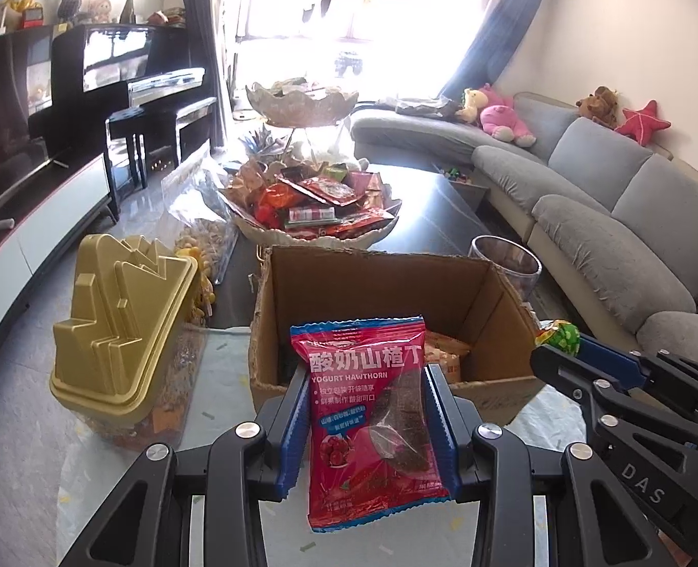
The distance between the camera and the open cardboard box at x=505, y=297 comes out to 11.3 in.
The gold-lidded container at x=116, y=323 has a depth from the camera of 8.3 in.
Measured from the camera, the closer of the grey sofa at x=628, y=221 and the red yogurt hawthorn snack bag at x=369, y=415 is the red yogurt hawthorn snack bag.
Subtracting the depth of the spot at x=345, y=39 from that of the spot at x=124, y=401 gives -114.3 in.
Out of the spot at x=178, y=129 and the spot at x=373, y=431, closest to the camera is the spot at x=373, y=431.
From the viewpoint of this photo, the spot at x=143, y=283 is 9.7 in away.
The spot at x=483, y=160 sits 60.6 in from the camera.
